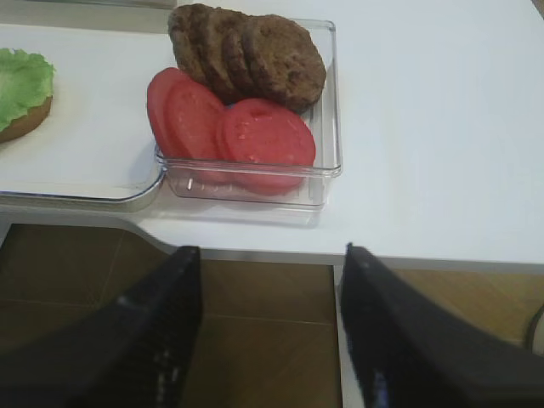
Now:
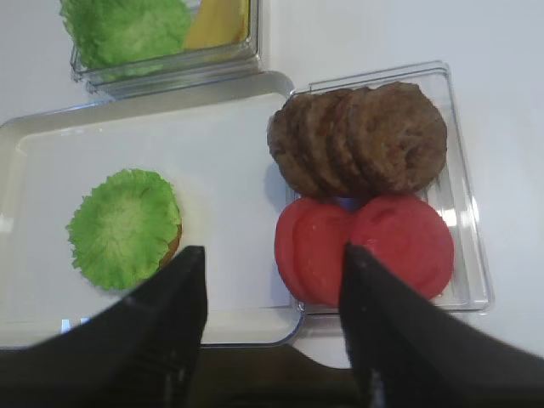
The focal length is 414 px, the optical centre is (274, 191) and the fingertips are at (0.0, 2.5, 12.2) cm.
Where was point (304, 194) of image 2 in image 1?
[190, 76]
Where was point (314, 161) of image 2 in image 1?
[207, 49]
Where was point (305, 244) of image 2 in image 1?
[179, 99]
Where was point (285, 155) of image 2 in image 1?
[182, 34]
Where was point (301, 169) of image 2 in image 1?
[193, 54]
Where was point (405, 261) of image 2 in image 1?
[271, 150]
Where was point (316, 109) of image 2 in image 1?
[219, 13]
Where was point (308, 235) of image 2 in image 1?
[182, 97]
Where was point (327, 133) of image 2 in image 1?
[225, 33]
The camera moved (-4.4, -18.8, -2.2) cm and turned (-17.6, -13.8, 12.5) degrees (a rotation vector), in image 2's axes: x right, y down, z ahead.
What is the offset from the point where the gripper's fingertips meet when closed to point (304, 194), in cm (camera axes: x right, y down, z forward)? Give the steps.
In image 1: (190, 76)
Lens distortion: small
Corrected for the turn = (190, 76) rotated by (17.6, 13.8, -12.5) degrees = (246, -59)
Shift in y = -59 − 194 = -253 px
Pixels from centre = -59 − 191 = -250 px
Depth = (focal length × move down − pixels from centre × move ahead) ÷ shift = (414 × (-18.8) − (-250) × (-2.2)) ÷ (-253) = (-7783.2 − 550) ÷ (-253) = -8333.2 ÷ (-253) = 32.9 cm
Right of the camera = (x − centre x) × depth ÷ focal length = (304 − 274) × 32.9 ÷ 414 = 2.4 cm
Down from the camera = (y − centre y) × depth ÷ focal length = (194 − 191) × 32.9 ÷ 414 = 0.2 cm
From the fingertips = (right, down, depth) − fingertips = (2.4, 0.2, 32.9) − (0.0, 2.5, 12.2) = (2.4, -2.3, 20.7) cm
Between the fingers? no
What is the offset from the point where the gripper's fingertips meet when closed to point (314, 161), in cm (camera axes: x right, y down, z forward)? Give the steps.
In image 1: (207, 49)
Lens distortion: small
Corrected for the turn = (207, 49) rotated by (17.6, 13.8, -12.5) degrees = (256, -99)
Shift in y = -99 − 161 = -260 px
Pixels from centre = -99 − 191 = -290 px
Depth = (focal length × move down − pixels from centre × move ahead) ÷ shift = (414 × (-18.8) − (-290) × (-2.2)) ÷ (-260) = (-7783.2 − 638) ÷ (-260) = -8421.2 ÷ (-260) = 32.4 cm
Right of the camera = (x − centre x) × depth ÷ focal length = (314 − 274) × 32.4 ÷ 414 = 3.1 cm
Down from the camera = (y − centre y) × depth ÷ focal length = (161 − 191) × 32.4 ÷ 414 = -2.3 cm
From the fingertips = (right, down, depth) − fingertips = (3.1, -2.3, 32.4) − (0.0, 2.5, 12.2) = (3.1, -4.8, 20.2) cm
Between the fingers? no
